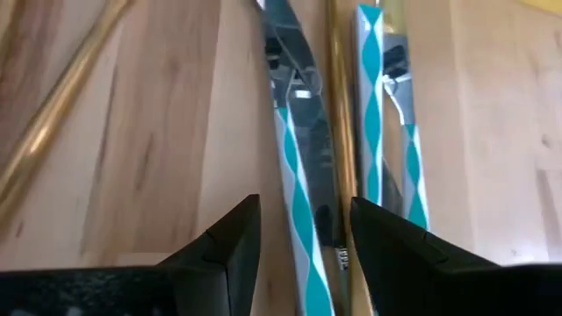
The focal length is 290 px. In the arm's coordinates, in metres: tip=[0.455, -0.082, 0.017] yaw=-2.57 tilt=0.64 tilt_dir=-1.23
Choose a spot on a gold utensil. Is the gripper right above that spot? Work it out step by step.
Gold utensil: at (32, 148)
Where the gripper would land: (308, 207)
Gap right in the picture ≈ -0.113 m
Gap up in the picture ≈ 0.023 m
Picture right, in the arm's axes = (cos(yaw), sin(yaw)) = (cos(-2.57), sin(-2.57)) = (-0.841, -0.541)
Picture up, in the arm's axes = (-sin(yaw), cos(yaw)) = (0.541, -0.841)
Move = gap right * picture right + gap up * picture up = -0.113 * (-0.841, -0.541) + 0.023 * (0.541, -0.841) = (0.107, 0.042) m
Goal = tip + move = (0.455, -0.082) + (0.107, 0.042) = (0.562, -0.040) m
Length of the move = sqrt(0.107^2 + 0.042^2) = 0.115 m
Lined up (within 0.02 m)? 0.115 >= 0.02, so no
